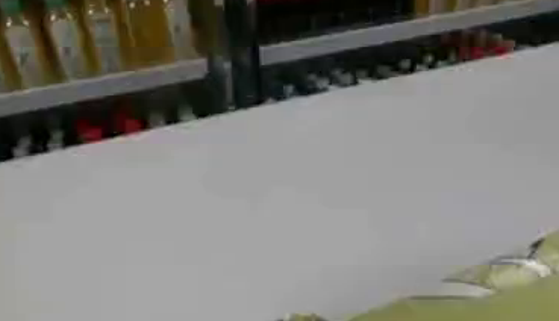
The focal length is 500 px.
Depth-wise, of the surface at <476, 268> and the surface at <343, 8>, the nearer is the surface at <476, 268>.
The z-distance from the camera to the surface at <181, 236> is thirty-seven centimetres.
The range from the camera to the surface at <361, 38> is one hundred nineteen centimetres.
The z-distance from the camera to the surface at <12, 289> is thirty-three centimetres.
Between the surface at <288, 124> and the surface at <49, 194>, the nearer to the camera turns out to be the surface at <49, 194>.
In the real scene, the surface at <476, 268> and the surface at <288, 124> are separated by twenty-nine centimetres, point to point.
